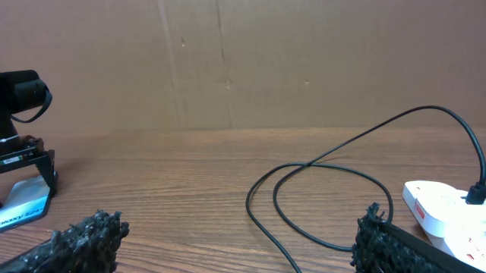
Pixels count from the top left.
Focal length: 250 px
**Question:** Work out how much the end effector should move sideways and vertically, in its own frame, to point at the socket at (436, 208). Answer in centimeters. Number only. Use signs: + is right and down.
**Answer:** 21.5, 11.5

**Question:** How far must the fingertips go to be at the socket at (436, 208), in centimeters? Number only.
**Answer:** 28.2

